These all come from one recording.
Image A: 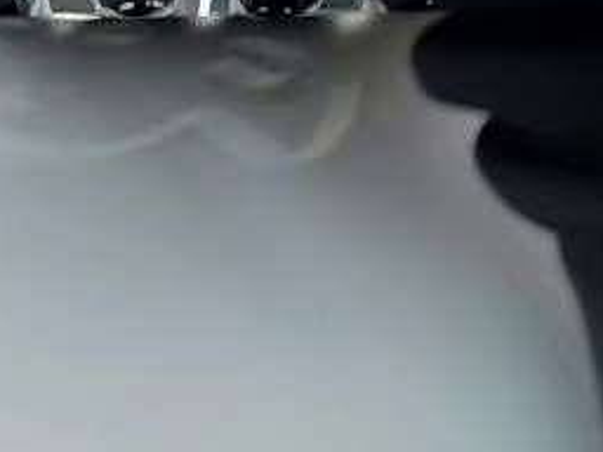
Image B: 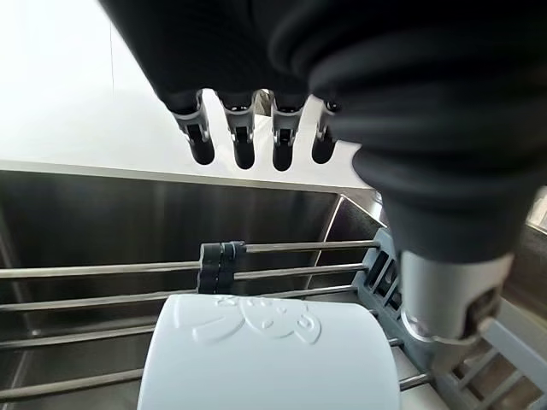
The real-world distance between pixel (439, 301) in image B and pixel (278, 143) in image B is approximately 142mm.
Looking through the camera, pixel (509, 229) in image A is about 92mm away.
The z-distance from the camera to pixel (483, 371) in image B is 195mm.
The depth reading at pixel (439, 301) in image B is 64mm.
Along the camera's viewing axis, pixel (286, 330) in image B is 120mm out.
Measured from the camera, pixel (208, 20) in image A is 100mm away.
